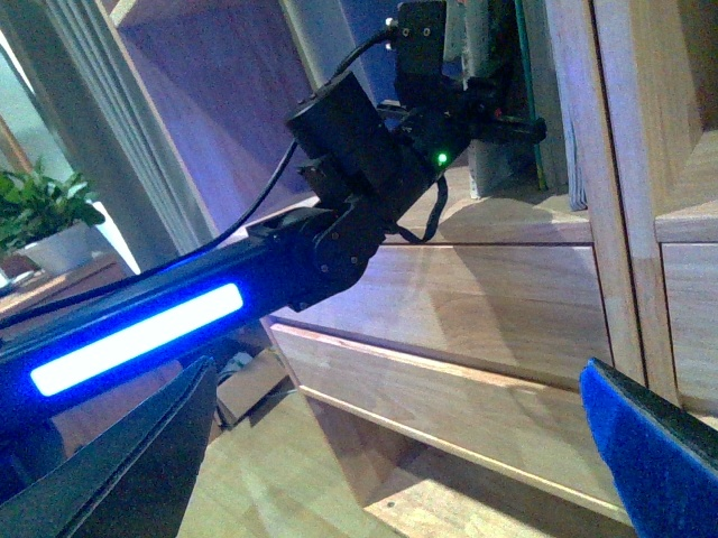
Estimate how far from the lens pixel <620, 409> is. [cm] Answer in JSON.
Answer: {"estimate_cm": 8.6}
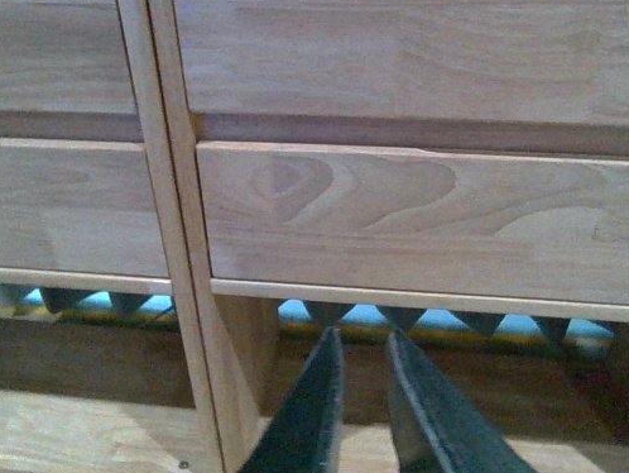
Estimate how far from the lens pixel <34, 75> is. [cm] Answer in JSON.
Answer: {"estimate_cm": 40.2}
